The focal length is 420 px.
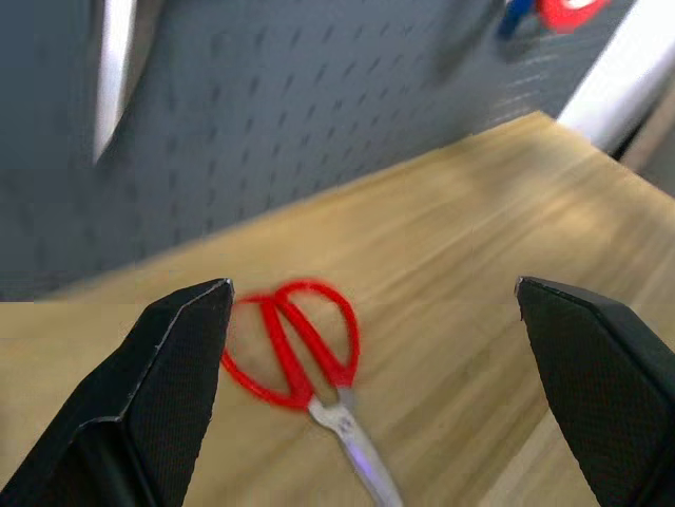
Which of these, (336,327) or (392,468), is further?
(336,327)

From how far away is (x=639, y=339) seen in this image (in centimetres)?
6.8

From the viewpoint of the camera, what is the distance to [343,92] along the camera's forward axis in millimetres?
292

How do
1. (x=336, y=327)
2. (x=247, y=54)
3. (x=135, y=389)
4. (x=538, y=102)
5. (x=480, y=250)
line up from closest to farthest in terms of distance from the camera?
(x=135, y=389) < (x=247, y=54) < (x=336, y=327) < (x=480, y=250) < (x=538, y=102)

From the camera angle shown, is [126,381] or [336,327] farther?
[336,327]

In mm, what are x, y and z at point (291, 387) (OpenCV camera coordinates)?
(-26, 75, 238)

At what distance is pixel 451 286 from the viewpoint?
0.31 m

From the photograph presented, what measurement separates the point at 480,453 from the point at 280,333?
0.447 ft

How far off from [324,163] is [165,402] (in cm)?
28.3

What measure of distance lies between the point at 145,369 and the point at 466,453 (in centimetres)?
22.4

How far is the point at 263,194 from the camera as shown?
12.19 inches

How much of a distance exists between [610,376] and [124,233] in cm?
25.6

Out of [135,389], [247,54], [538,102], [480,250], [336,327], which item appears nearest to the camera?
[135,389]

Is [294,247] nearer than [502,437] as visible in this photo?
No

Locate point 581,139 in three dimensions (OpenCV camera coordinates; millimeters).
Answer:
(318, -150, 534)

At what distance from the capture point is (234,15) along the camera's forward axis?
0.653 feet

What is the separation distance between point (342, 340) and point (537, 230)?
23.2 cm

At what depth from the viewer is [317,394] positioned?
240 millimetres

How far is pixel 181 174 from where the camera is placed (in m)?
0.25

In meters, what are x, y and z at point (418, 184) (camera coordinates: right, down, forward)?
(0.076, -0.066, 0.388)

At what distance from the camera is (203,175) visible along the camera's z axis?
0.859ft

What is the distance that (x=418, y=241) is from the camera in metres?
0.34

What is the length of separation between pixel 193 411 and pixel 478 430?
21.6cm
